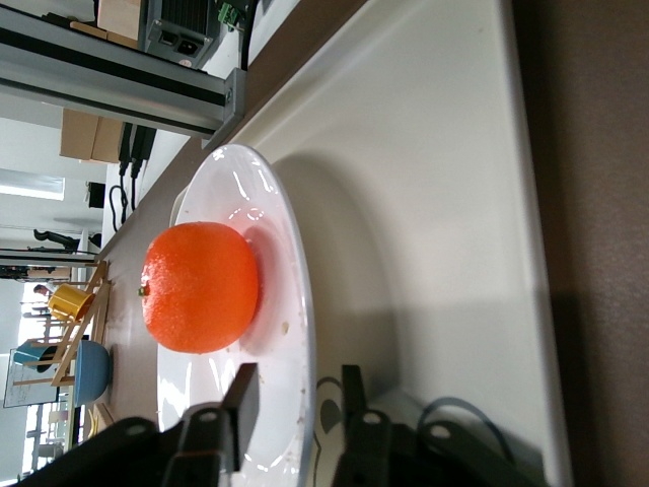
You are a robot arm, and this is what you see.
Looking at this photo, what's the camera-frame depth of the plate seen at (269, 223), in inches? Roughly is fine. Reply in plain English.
The plate seen at (269, 223) appears at a camera distance of 8 in.
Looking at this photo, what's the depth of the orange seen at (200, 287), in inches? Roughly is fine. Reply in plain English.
The orange seen at (200, 287) appears at a camera distance of 8 in.
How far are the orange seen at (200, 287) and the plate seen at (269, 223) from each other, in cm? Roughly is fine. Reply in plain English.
The straight-line distance between the orange seen at (200, 287) and the plate seen at (269, 223) is 5 cm.
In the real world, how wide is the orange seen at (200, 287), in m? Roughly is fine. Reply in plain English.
The estimated width of the orange seen at (200, 287) is 0.06 m.
